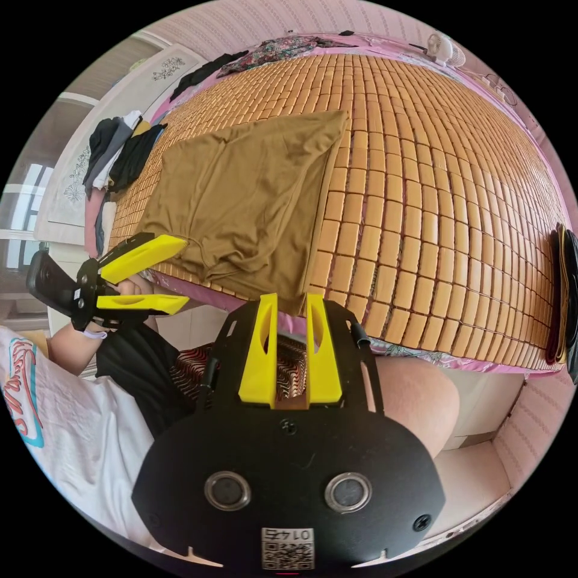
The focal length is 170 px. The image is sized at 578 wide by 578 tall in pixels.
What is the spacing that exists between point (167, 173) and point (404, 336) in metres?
0.647

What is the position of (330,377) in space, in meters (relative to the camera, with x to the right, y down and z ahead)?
(0.017, 0.035, 0.064)

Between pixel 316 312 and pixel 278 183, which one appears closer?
pixel 316 312

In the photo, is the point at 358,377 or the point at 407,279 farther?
the point at 407,279

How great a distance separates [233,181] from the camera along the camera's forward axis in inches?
9.69

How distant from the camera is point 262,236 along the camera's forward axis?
22.3 cm

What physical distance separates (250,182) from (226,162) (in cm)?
9.3

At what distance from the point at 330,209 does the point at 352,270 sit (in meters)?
0.085

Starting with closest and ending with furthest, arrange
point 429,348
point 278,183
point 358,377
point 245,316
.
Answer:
1. point 358,377
2. point 245,316
3. point 429,348
4. point 278,183

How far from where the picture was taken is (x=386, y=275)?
0.183 meters

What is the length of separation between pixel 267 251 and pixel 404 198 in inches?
7.89

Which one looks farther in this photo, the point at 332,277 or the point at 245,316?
the point at 332,277

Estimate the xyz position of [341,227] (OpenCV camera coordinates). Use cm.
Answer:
(6.5, -8.4, 19.8)

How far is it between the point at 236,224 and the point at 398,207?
0.230 meters

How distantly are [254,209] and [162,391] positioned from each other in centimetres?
40.6

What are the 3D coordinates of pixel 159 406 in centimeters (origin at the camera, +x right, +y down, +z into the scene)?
(-26.1, 22.5, 23.0)

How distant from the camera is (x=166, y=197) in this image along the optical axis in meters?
0.319

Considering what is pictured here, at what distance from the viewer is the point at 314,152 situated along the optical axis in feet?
0.674

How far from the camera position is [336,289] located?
0.201 metres

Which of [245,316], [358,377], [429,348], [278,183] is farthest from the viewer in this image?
[278,183]

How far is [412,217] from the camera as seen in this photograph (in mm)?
169

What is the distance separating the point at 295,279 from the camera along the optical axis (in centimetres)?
21.3

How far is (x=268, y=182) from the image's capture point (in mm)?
229
